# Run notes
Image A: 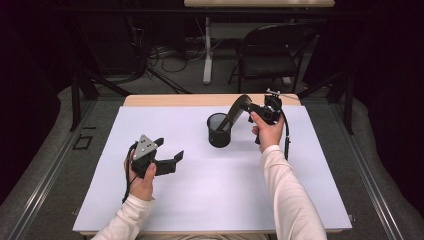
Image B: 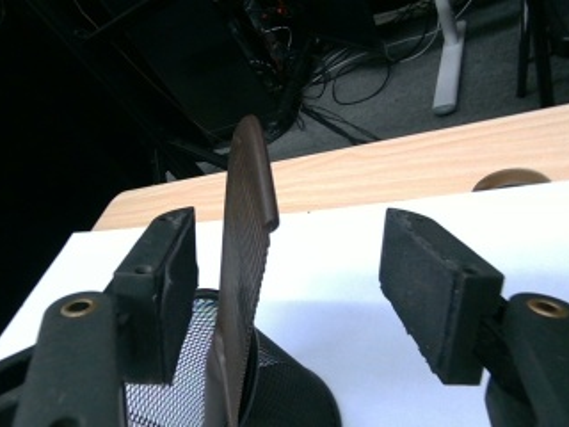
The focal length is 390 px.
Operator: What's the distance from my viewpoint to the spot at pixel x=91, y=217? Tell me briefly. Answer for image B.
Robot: Depth: 1.36 m.
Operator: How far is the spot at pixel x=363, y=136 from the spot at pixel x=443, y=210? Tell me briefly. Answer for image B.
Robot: Around 1.18 m, point to point.
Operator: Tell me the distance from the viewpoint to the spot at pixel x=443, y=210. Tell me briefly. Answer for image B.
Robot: About 0.27 m from the camera.
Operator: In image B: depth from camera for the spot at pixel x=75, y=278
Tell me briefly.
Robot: I'd say 0.46 m.
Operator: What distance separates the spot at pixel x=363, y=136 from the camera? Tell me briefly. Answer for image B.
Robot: I'd say 1.40 m.
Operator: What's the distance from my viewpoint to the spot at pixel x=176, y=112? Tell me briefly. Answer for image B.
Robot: Close to 1.48 m.
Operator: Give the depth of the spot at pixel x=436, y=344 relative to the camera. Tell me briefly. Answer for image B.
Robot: The spot at pixel x=436, y=344 sits about 0.08 m away.
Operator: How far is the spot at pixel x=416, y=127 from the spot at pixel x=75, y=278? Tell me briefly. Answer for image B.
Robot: I get 1.15 m.
